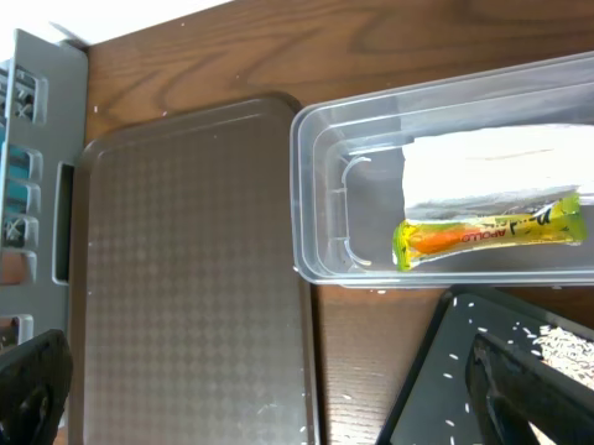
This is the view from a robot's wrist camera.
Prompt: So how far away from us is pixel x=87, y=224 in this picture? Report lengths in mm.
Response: Looks like 479 mm.

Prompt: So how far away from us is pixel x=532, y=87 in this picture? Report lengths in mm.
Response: Looks like 307 mm.

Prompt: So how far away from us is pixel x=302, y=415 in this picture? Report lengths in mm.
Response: Looks like 368 mm.

